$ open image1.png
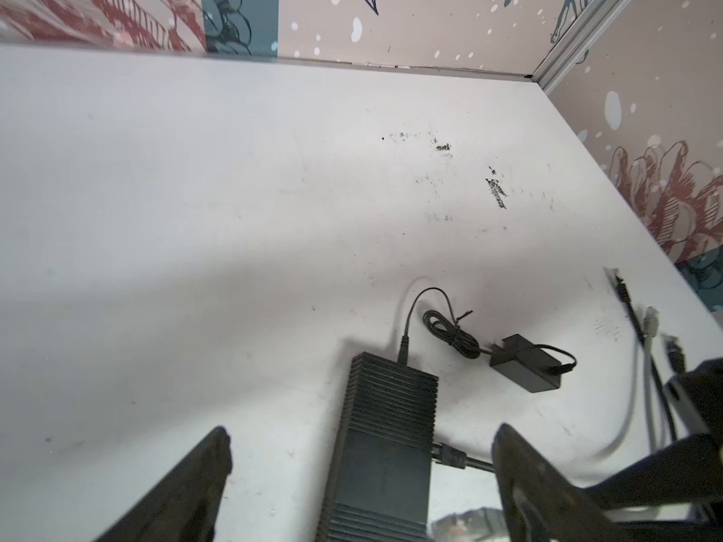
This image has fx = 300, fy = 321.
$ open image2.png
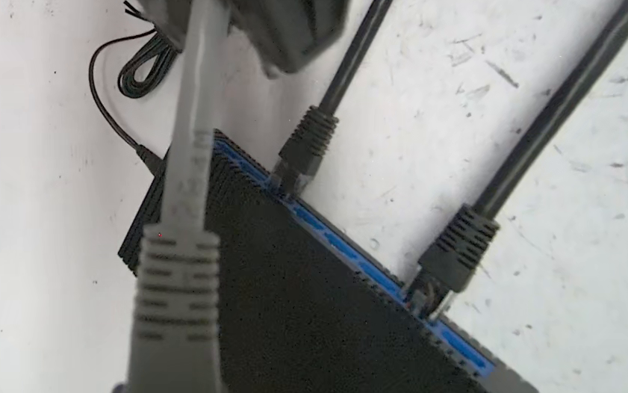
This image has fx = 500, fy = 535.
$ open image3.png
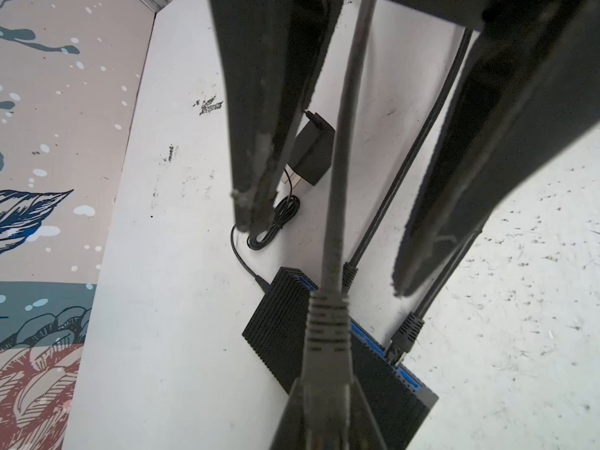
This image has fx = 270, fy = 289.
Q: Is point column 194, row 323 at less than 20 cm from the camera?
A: Nope
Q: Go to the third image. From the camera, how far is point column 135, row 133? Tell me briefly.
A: Its depth is about 51.9 cm.
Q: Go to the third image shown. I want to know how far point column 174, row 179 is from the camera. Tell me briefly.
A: Estimated at 41.3 cm.
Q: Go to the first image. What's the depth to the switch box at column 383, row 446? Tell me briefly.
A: 21.0 cm from the camera.
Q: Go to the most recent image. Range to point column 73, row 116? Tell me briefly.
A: It's roughly 51.0 cm from the lens.
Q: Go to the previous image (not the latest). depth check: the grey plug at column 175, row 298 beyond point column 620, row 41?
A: Nope
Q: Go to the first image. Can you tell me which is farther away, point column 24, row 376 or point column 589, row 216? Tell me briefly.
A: point column 589, row 216
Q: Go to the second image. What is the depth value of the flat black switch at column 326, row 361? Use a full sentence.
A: The flat black switch at column 326, row 361 sits about 17.8 cm away.
